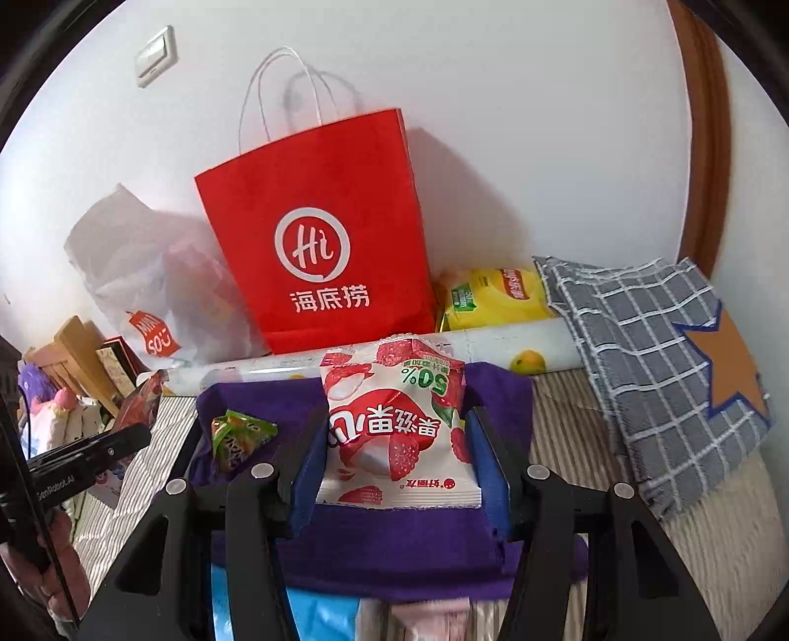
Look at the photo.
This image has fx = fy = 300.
(1) How is the pale pink packet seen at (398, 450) positioned relative to the camera? Give its x, y, z in centimetres, where the axes are x right, y down, z forward.
Solution: (-0.1, 3.8, 9.5)
